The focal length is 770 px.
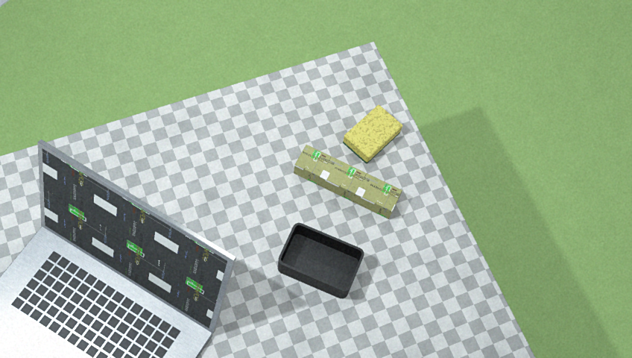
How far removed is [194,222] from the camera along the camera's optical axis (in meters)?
1.375

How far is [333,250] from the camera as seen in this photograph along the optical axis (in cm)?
137.0

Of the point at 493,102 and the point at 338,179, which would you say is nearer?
the point at 338,179

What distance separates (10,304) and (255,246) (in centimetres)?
42.0

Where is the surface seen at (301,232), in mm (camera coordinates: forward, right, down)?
(1365, -26, 95)

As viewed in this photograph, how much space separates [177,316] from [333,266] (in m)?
0.282

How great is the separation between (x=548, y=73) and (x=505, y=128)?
250 mm

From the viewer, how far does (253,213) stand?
4.564 ft

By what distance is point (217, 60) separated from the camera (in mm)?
2281

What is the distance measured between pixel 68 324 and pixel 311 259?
0.424 m

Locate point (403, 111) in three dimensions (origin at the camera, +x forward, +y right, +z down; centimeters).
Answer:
(150.3, 17.1, -13.2)

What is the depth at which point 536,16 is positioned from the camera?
2439mm

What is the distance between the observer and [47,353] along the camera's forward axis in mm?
1251

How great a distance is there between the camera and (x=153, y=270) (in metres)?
1.248

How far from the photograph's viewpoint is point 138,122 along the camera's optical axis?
1448 mm

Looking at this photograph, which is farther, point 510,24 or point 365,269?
point 510,24

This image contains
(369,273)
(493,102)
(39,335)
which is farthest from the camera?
(493,102)

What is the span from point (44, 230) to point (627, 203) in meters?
1.608

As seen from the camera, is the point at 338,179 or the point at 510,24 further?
the point at 510,24

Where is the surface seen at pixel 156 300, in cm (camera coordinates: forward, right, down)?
(130.0, -27.0, 20.5)

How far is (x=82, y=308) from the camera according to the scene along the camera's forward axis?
128.5cm

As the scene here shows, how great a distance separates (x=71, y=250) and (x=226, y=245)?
10.40 inches

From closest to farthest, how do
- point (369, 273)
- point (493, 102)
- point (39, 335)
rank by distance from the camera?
point (39, 335) → point (369, 273) → point (493, 102)
